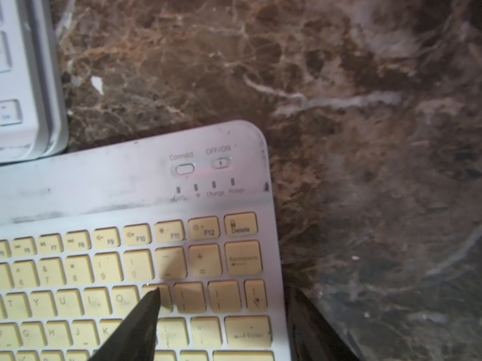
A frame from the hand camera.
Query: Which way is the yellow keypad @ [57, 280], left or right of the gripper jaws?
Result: left
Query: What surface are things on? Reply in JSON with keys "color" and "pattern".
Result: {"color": "brown", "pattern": "marble with pale veins"}
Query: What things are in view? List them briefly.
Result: A white keyboard with pale yellow keys, part of another white device with keys, and dark gripper fingers.
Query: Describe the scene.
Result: A white keyboard with pale yellow keys lies on a brown marble-patterned surface, with part of another white device with keys at the upper left. Two dark gripper fingers reach in from the bottom, over and beside the keyboard's right side.
